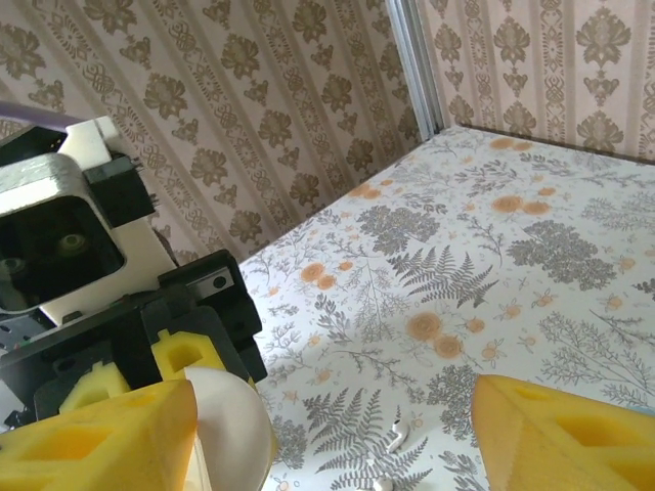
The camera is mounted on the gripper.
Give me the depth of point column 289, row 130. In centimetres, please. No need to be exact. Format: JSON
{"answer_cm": 76}
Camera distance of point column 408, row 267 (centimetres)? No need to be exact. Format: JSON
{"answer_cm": 55}
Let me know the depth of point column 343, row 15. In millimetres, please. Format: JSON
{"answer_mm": 725}
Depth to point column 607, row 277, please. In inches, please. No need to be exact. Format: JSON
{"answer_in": 17}
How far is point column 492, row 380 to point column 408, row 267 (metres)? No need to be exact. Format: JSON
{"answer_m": 0.47}
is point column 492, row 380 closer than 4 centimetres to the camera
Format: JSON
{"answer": false}
